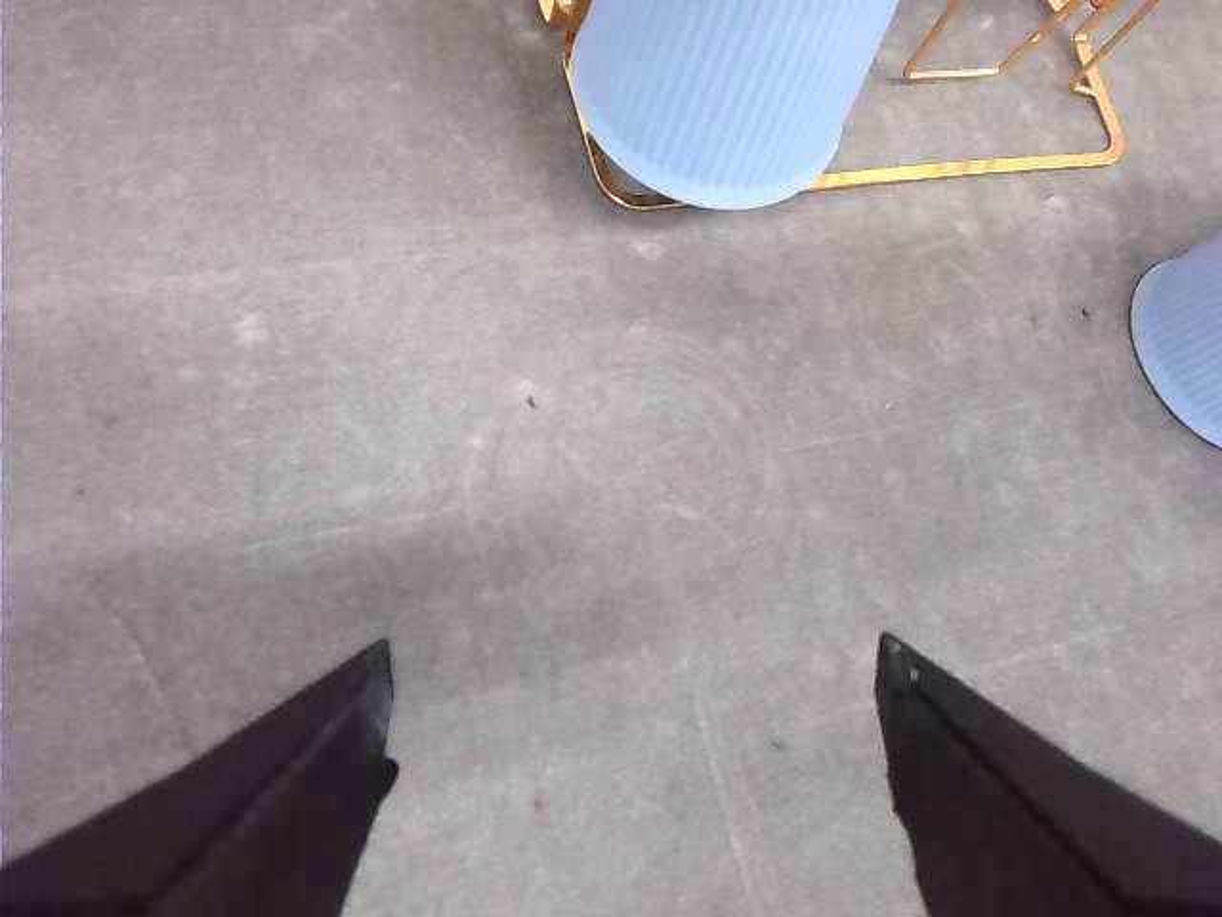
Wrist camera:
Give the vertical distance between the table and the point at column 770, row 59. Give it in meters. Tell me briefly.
Relative to the table, the height of the point at column 770, row 59 is 0.087 metres.
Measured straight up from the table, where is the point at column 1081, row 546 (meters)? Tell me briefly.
The point at column 1081, row 546 is 0.000 metres above the table.
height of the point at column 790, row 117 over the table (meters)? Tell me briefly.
The point at column 790, row 117 is 0.071 metres above the table.
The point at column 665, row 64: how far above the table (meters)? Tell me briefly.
Relative to the table, the height of the point at column 665, row 64 is 0.072 metres.
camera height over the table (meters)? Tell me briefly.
The camera is 0.244 metres above the table.
